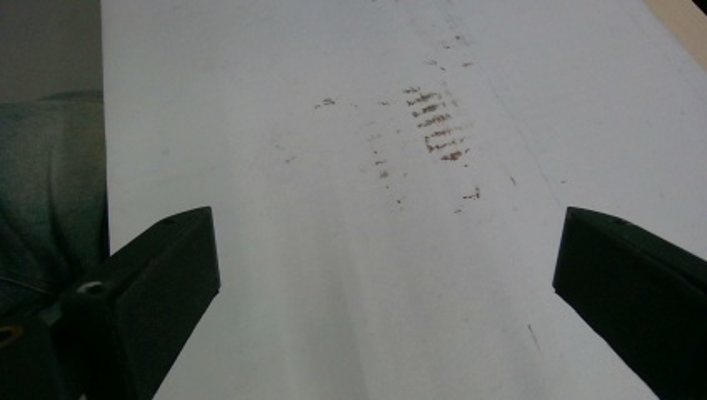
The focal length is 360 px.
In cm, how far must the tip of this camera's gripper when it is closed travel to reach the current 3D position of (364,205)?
13.6

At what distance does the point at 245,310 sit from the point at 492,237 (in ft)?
0.545

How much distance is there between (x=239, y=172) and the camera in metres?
0.252

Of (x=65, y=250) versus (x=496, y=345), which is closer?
(x=496, y=345)

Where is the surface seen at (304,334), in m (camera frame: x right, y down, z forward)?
(-0.029, 0.079, 0.212)

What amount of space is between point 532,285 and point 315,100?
20.2cm

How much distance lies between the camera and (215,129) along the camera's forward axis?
0.870ft

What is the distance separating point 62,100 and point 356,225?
14.93 inches

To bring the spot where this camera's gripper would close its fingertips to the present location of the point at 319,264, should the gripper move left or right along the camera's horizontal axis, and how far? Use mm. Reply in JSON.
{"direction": "left", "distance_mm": 30}

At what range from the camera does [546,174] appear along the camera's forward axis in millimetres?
270

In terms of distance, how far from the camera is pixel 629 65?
0.323 metres

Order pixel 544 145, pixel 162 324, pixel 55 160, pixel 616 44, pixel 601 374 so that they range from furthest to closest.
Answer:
pixel 55 160 > pixel 616 44 > pixel 544 145 > pixel 601 374 > pixel 162 324

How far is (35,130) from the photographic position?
0.366 meters

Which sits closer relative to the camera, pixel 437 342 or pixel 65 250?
pixel 437 342

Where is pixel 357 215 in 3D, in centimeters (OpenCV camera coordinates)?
(0.3, 1.1, 24.5)

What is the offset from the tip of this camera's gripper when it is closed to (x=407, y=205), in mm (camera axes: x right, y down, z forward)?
(29, -2, 139)

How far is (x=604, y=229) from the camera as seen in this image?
79 millimetres

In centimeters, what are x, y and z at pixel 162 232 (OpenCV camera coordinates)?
(-4.2, 0.7, 8.0)

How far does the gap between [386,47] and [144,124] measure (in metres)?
0.201

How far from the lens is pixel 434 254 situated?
0.780 feet

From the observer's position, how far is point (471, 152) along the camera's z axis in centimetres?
27.3

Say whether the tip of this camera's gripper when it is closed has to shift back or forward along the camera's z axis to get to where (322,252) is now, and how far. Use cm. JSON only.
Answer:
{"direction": "forward", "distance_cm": 12.1}

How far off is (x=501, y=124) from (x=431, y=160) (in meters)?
0.070

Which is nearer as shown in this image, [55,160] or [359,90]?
[359,90]

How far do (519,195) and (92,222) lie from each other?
1.380 feet

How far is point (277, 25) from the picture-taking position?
31.2 centimetres

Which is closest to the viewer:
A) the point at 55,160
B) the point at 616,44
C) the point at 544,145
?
the point at 544,145
